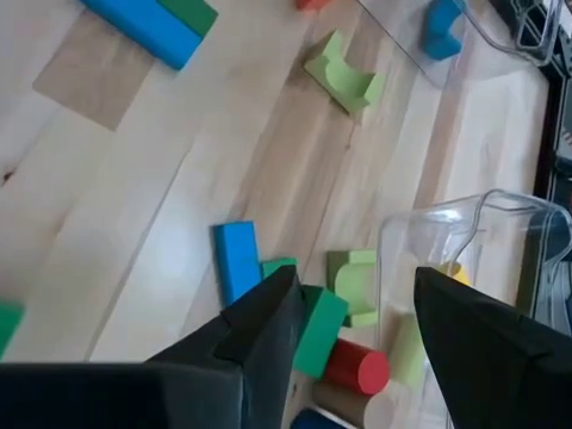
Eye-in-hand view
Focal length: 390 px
- If a robot that mixes up left and right were told to grab the one on the left in this view, which of the blue bar block at pixel (240, 272) or the green block at pixel (327, 305) would it grab?
- the green block
- Supposing the image were spun a quarter turn four times, would the blue bar block at pixel (240, 272) lie to the right or left of the red cylinder at pixel (356, 371)?
- left
